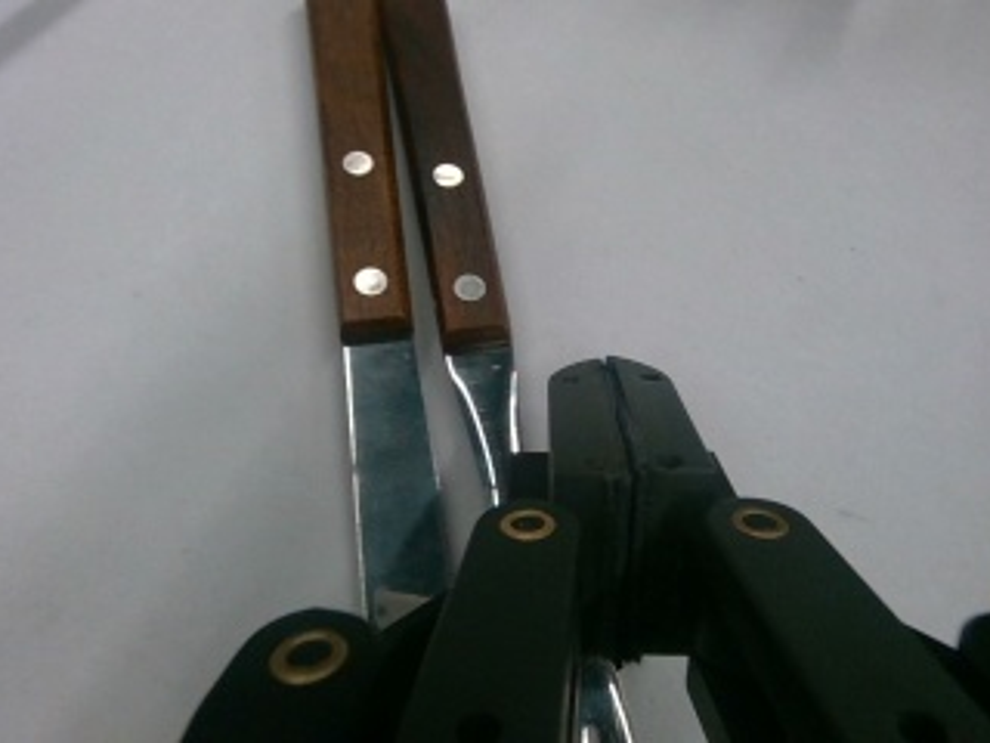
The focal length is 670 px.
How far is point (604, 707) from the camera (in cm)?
8.6
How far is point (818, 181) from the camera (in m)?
0.16
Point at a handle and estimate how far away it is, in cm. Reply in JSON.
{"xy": [425, 32], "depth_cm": 15.1}
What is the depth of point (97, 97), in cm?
14.8
